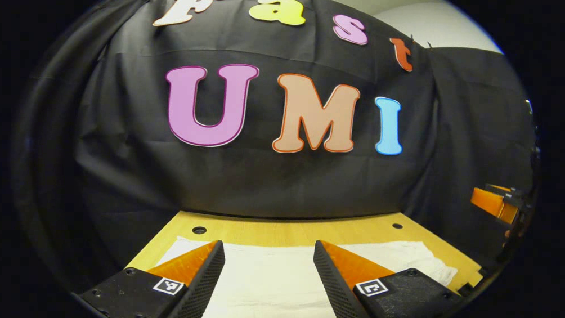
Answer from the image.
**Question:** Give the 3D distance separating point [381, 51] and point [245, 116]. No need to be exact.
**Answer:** 26 inches

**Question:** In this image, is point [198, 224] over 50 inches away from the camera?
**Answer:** No

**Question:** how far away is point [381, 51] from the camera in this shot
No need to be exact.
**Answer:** 22 inches

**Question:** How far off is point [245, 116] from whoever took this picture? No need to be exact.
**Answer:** 22 inches

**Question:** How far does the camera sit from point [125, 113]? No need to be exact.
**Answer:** 19 inches

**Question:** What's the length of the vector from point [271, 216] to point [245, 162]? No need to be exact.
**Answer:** 11 inches

